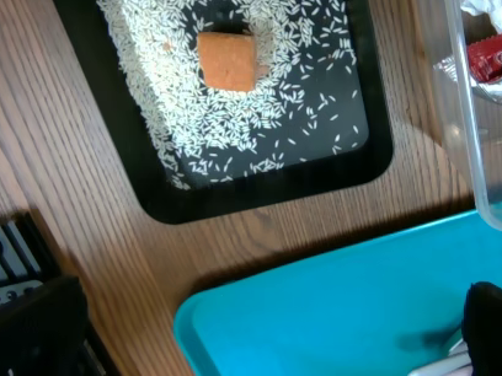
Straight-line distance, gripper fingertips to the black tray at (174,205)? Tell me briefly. About 23.4cm from the black tray at (174,205).
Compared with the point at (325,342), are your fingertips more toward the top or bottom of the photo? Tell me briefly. The fingertips are nearer the top of the photo than the point at (325,342).
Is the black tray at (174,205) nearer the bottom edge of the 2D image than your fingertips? No.
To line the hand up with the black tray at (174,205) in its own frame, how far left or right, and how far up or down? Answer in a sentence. It's 8.0cm to the left and 10.2cm down.
